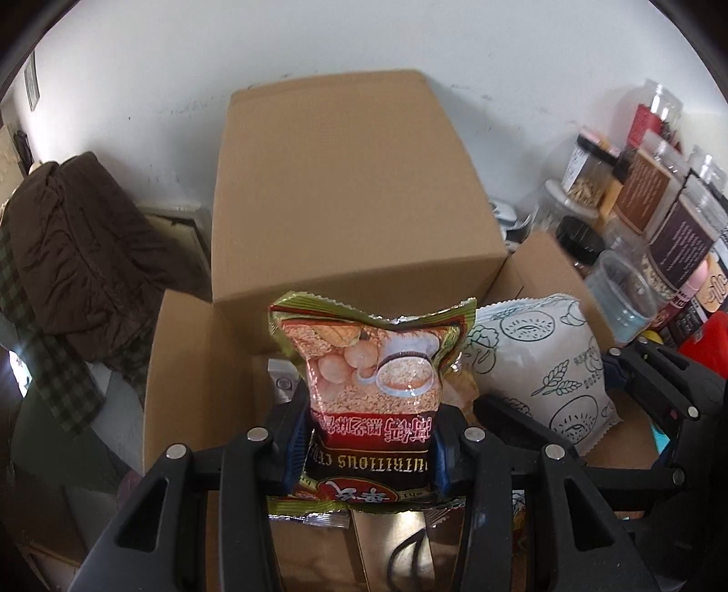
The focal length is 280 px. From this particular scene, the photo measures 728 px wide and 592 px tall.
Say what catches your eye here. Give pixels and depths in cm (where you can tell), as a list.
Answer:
- open cardboard box (182, 373): 13.1 cm
- brown coat (77, 246)
- bread bag (537, 364): 9.4 cm

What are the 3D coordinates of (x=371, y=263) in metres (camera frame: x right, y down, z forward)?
(0.006, -0.030, 0.191)

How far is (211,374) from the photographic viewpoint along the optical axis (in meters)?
0.152

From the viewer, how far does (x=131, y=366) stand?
1.483 ft

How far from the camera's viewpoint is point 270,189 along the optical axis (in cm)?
19.5

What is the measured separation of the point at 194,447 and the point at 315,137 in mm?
245

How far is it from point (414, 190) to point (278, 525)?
0.282 m

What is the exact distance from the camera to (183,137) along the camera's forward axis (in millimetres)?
414

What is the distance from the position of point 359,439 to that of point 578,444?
92 millimetres

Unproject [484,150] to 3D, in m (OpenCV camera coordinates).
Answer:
(0.157, -0.203, 0.295)

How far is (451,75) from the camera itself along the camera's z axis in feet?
0.759

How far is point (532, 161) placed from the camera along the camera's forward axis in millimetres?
277

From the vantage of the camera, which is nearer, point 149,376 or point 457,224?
point 149,376

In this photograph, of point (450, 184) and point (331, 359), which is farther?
point (450, 184)

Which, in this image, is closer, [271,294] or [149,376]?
[149,376]

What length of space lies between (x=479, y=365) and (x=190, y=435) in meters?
0.148

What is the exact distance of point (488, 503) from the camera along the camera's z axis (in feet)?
0.158

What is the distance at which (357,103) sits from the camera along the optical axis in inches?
8.69
